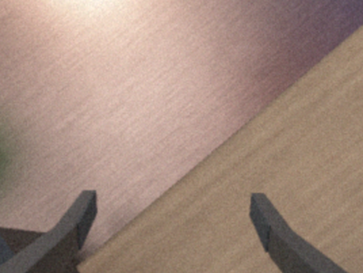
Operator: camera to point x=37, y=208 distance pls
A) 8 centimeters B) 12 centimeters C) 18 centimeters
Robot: C
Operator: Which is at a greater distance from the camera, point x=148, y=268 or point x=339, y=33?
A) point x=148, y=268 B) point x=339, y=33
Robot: B
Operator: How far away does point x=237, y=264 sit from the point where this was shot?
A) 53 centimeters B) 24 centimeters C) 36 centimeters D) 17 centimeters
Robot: D
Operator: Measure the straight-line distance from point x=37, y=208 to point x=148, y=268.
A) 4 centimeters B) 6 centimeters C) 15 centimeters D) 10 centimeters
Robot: B
